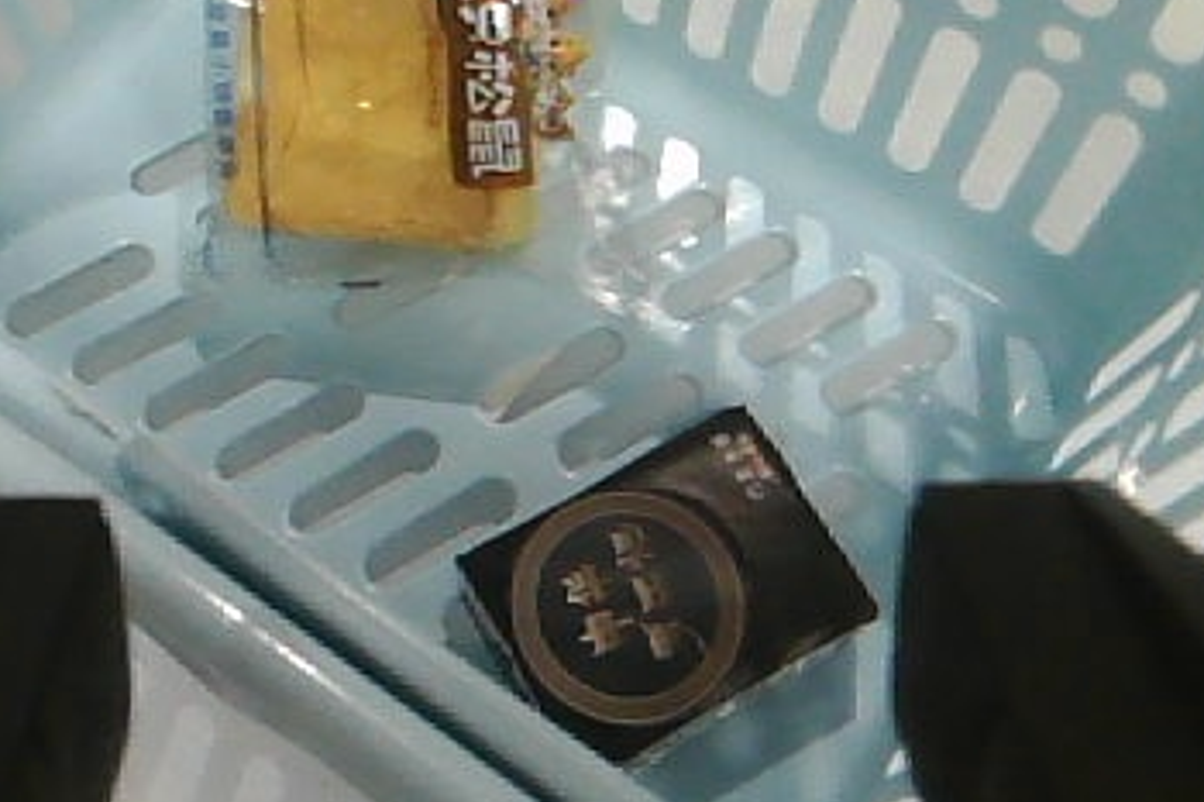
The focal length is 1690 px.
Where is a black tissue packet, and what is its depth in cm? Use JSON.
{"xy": [658, 593], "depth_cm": 35.6}
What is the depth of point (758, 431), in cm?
37.6
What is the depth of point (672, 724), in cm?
34.4
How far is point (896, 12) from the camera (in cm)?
37.6
